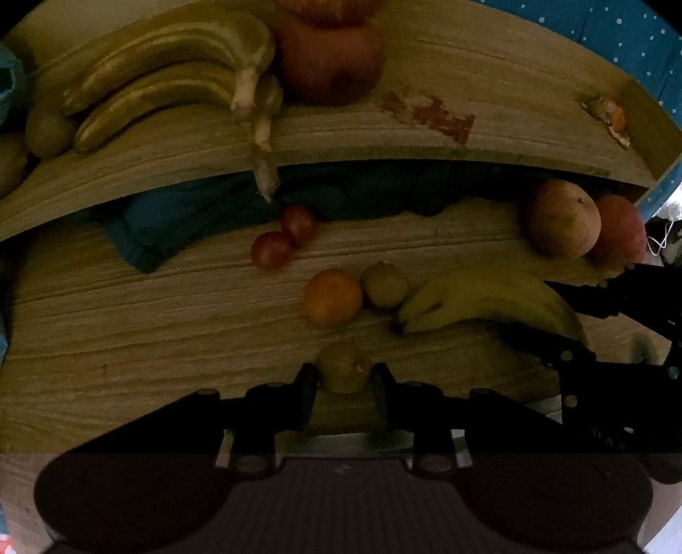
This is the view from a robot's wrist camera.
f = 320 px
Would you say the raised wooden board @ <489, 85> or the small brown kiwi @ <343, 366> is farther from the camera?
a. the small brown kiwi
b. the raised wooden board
b.
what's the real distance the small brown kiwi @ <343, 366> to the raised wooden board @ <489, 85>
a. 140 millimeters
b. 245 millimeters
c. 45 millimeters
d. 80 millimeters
b.
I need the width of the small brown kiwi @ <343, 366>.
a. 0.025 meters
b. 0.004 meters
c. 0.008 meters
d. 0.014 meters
a.
